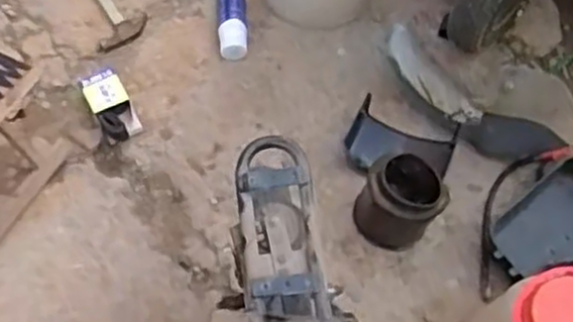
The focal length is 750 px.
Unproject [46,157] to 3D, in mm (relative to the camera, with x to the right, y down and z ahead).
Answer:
(-470, -8, 1424)

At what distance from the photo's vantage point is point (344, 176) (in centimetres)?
149.2

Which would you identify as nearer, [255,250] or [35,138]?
[255,250]

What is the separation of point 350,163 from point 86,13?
2.182 ft

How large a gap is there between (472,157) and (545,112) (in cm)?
17.4

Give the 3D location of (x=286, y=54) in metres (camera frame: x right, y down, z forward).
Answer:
(-0.004, -0.228, 1.627)

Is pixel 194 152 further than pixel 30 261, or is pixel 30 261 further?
pixel 194 152

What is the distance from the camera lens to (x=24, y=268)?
1326 mm

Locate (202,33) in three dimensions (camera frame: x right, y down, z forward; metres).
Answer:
(-0.181, -0.274, 1.597)

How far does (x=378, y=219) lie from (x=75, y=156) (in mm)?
600

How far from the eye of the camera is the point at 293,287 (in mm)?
753

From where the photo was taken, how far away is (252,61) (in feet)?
5.297

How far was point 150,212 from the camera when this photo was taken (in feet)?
4.715

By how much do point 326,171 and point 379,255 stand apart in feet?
0.629

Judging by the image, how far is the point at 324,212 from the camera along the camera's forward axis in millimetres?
1461

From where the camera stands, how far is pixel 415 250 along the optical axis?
1456 mm

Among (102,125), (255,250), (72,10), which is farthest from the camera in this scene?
(72,10)

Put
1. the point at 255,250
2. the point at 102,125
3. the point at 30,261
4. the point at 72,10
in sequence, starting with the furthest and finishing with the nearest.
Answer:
1. the point at 72,10
2. the point at 102,125
3. the point at 30,261
4. the point at 255,250

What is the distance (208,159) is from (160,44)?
27.8cm

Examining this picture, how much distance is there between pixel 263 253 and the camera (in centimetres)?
78.7

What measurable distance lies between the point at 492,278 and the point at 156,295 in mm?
608

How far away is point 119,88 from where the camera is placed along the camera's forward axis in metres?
1.478

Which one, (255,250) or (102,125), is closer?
(255,250)
